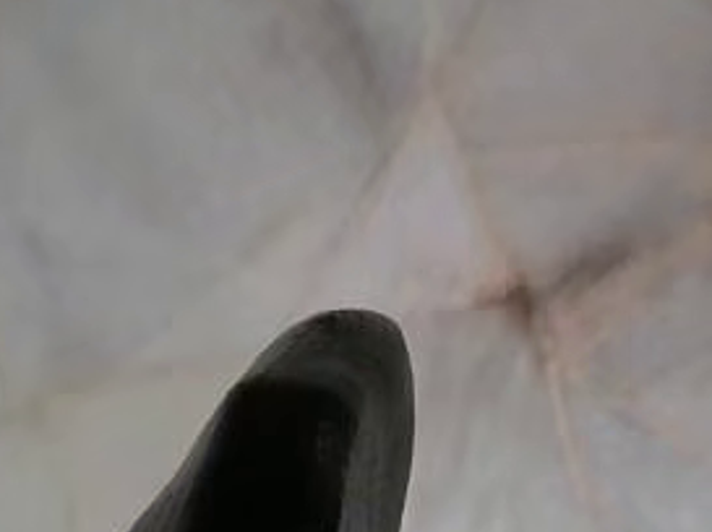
When point column 452, row 222 and point column 53, row 322 are compared by camera distance, the farther is point column 53, row 322.
From the camera, point column 32, row 421 is more distant than point column 637, row 61 by 195 mm.
Of point column 405, row 168 and point column 9, row 410, the lower depth value goes to point column 405, row 168.
The depth of point column 530, row 53 is 686 mm.
The distance of point column 53, row 322 from point column 405, row 168 is about 306 mm.
